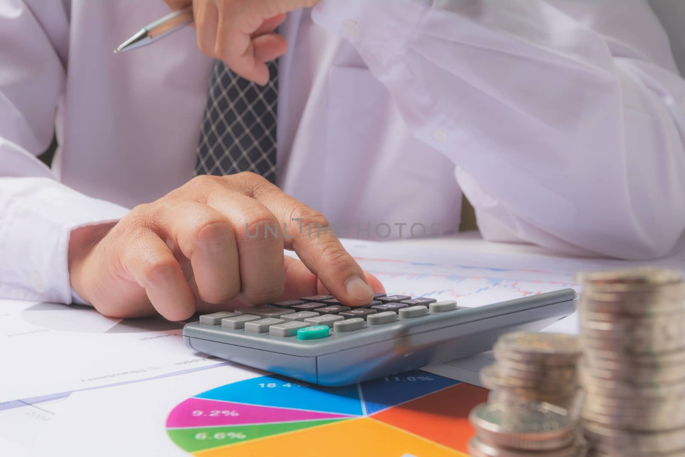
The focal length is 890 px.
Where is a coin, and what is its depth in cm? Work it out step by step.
Location: (512, 382)
Edges: (480, 376), (577, 389)
Span in pixels = √((577 - 480)² + (389 - 376)²) = 98 px
True span ≈ 2.4 cm
Distance = focal length × true span / span in pixels = 890 × 2.4 / 98 = 21.8 cm
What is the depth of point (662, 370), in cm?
21.6
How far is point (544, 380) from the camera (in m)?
0.219
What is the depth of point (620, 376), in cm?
21.8
